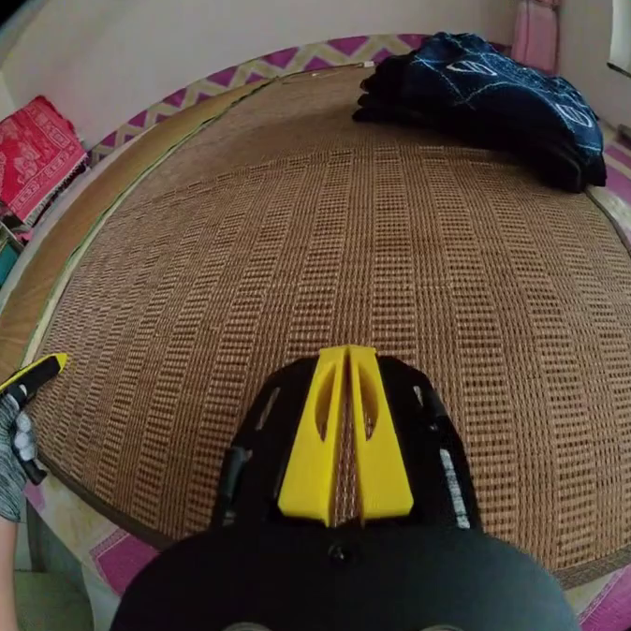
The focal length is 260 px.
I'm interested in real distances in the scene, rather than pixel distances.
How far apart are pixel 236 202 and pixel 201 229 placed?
0.067m

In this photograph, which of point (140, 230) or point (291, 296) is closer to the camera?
point (291, 296)

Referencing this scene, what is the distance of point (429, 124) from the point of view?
14.50 inches

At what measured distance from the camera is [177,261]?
34.3cm

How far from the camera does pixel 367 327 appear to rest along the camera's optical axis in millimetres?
207

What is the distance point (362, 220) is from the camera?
0.945ft

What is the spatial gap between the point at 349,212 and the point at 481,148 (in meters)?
0.283

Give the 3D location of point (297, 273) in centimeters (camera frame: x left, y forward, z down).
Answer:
(1.9, 26.5, -4.2)

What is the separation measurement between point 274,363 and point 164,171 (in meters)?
0.757

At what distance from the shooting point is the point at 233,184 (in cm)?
43.1

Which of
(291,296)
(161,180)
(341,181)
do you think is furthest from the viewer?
(161,180)

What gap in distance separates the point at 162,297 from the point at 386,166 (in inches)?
13.84

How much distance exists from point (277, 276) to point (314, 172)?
21.4 centimetres

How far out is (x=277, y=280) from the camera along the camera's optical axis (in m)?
0.267

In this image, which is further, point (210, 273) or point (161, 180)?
point (161, 180)

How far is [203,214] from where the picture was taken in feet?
1.301

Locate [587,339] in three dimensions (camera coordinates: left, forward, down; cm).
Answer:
(-23.1, 14.8, 1.1)

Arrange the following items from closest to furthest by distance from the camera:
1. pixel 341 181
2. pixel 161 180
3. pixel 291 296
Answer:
pixel 291 296
pixel 341 181
pixel 161 180

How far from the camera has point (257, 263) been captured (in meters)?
0.290

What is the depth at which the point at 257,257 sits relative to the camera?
0.295m

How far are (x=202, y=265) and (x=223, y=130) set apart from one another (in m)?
0.704

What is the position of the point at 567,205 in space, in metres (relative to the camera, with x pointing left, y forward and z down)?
(-0.329, 0.237, -0.167)
